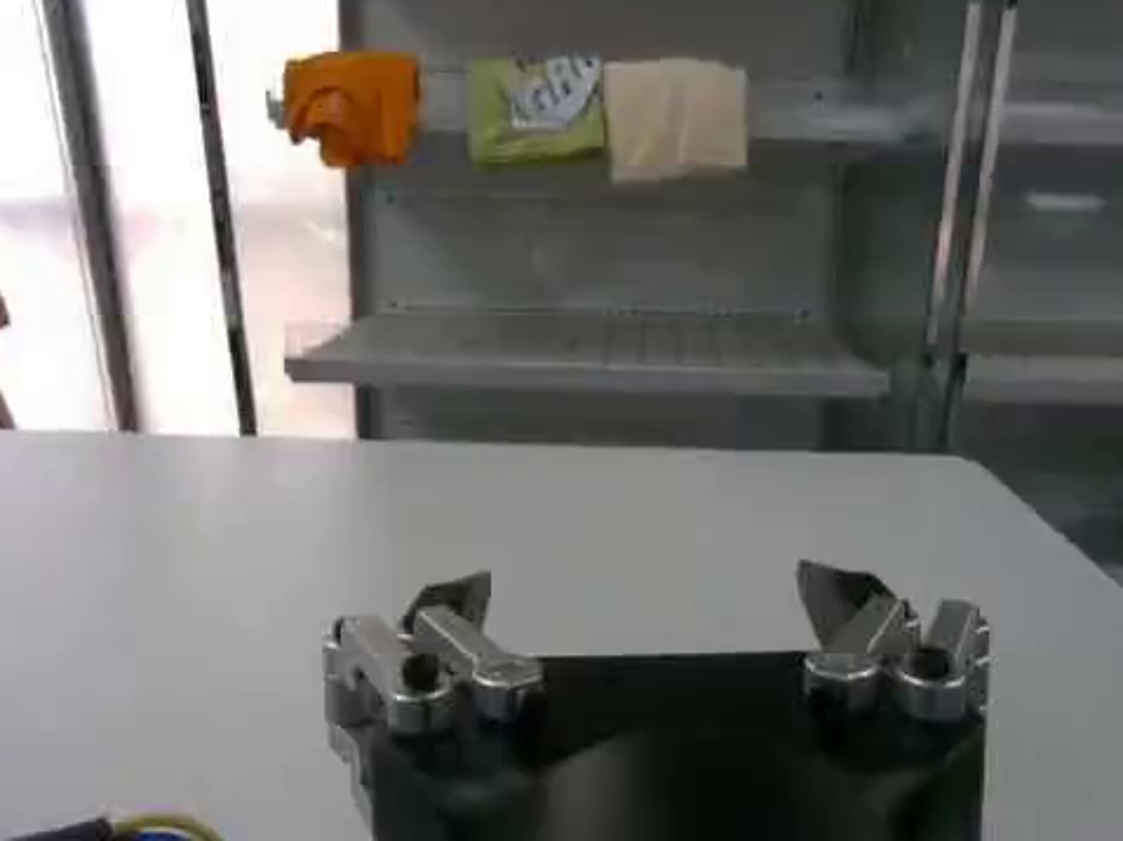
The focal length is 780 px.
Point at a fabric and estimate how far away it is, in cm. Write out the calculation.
Position in the image: (677, 102)
Endpoints: (606, 124), (746, 114)
Size in pixels = √((746 - 606)² + (124 - 114)²) = 140 px
Physical size ≈ 19.1 cm
Distance from the camera = focal length · physical size / size in pixels = 780 · 19.1 / 140 = 106.4 cm
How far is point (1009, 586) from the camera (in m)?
0.430
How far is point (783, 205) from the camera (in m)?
1.436
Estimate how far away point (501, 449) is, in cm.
61.9
